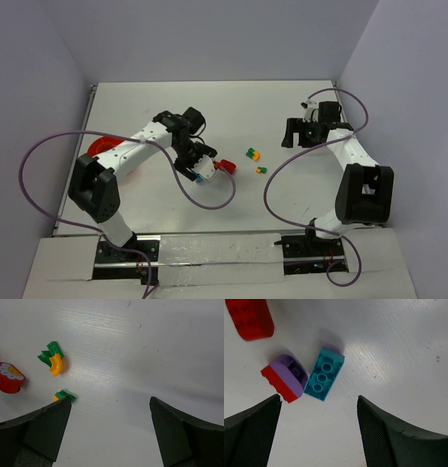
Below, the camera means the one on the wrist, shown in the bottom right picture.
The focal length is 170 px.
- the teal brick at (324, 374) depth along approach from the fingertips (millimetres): 58
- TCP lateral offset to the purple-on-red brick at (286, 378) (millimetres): 48 left
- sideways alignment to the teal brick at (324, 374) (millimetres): 5 right
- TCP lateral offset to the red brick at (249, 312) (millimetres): 81 left
